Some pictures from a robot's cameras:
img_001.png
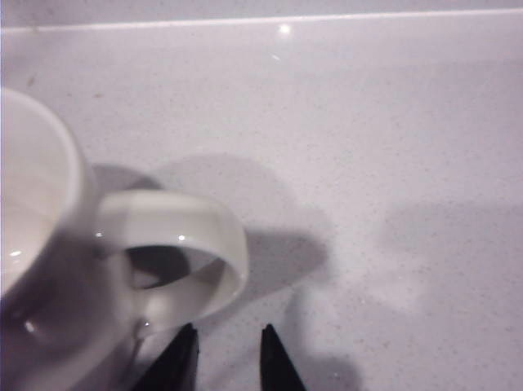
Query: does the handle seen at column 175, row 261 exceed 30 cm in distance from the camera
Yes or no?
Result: No
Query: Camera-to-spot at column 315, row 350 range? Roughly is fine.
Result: 15 cm
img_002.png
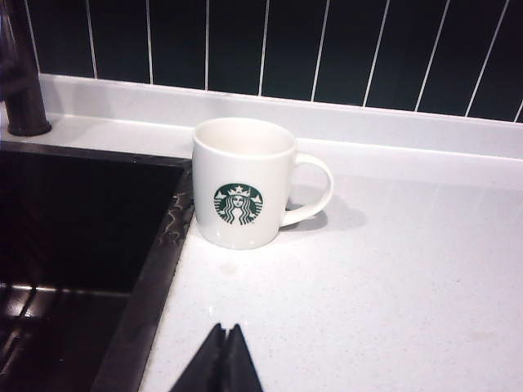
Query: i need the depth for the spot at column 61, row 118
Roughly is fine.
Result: 53 cm
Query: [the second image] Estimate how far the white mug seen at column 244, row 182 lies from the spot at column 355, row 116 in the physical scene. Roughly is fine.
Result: 32 cm
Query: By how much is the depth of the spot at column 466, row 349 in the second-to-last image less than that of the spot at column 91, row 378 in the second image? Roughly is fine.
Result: 25 cm
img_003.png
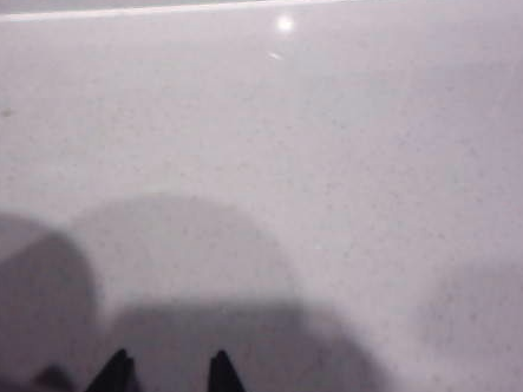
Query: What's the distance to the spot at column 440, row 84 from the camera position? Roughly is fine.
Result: 25 cm
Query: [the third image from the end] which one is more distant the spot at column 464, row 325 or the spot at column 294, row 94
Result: The spot at column 294, row 94
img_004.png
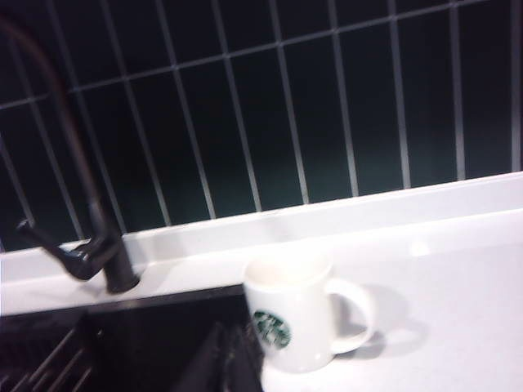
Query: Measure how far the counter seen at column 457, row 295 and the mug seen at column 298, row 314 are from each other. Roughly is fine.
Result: 20 cm
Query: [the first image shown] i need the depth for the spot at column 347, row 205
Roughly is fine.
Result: 20 cm
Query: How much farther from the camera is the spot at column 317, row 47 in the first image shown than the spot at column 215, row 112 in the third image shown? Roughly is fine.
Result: 6 cm
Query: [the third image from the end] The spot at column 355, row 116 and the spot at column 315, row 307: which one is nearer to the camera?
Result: The spot at column 315, row 307
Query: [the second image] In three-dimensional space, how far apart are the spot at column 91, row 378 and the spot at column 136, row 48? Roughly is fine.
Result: 42 cm
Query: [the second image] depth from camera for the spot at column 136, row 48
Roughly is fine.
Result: 52 cm
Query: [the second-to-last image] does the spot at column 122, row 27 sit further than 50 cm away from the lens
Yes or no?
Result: No
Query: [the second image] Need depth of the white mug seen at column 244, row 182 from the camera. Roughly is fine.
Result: 28 cm
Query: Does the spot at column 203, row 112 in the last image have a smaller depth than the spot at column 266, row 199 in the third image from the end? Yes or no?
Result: No
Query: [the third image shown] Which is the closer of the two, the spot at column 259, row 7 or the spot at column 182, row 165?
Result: The spot at column 182, row 165
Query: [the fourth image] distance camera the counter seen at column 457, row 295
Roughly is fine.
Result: 40 cm
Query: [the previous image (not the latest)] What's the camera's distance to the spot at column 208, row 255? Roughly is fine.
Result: 18 cm
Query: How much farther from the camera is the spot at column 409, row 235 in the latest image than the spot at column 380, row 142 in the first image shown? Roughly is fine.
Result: 32 cm
